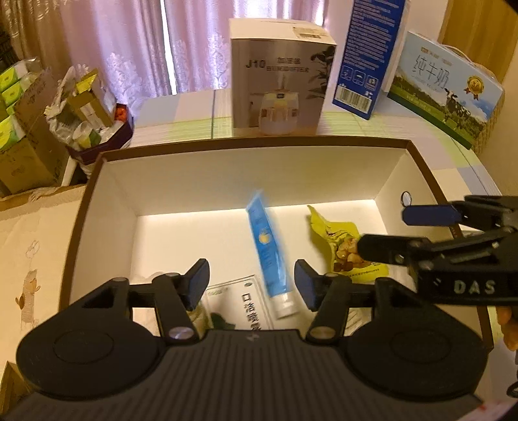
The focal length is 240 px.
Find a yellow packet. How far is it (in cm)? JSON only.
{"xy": [342, 235], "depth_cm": 25.1}
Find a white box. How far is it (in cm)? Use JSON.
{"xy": [281, 60], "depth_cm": 25.7}
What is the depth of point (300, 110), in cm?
32.4
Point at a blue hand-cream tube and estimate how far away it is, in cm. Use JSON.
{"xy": [272, 262], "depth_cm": 25.9}
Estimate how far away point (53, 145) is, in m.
0.693
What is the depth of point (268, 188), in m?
0.275
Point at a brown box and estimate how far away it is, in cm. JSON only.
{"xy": [87, 104], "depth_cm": 64.0}
